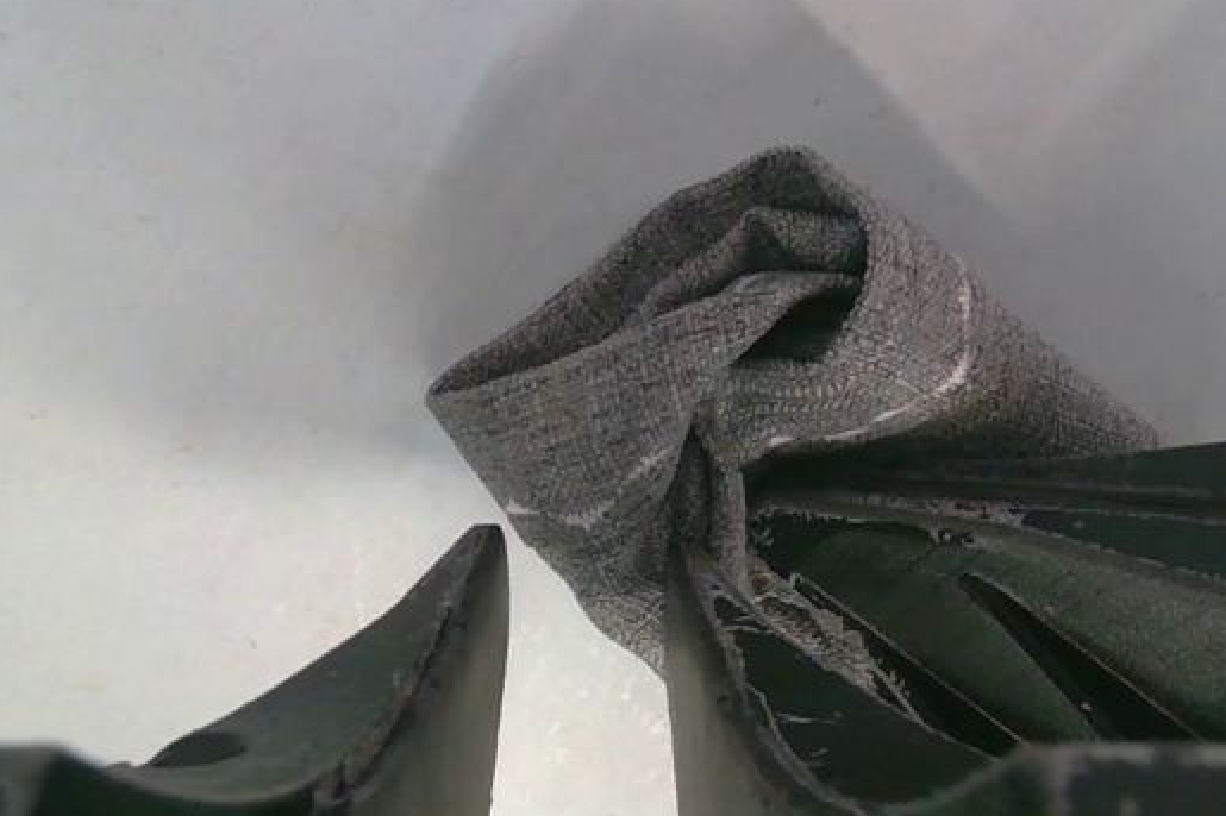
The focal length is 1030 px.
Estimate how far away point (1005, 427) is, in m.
0.147
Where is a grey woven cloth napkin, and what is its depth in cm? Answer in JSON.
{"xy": [774, 331], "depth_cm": 13.4}
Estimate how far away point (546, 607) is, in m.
0.177
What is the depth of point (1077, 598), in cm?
13.5
